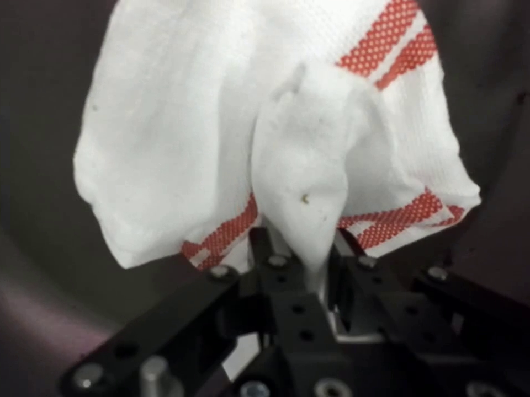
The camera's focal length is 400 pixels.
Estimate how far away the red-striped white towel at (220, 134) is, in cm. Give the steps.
Physical span ≈ 13.8 cm
Opposite edges: (81, 134), (452, 134)
Apparent span = 452 − 81 = 371 px
Distance from the camera = focal length × physical span / apparent span = 400 × 13.8 / 371 = 14.9 cm
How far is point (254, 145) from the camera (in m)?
0.150
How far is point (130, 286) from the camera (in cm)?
20.8
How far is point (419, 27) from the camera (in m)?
0.134
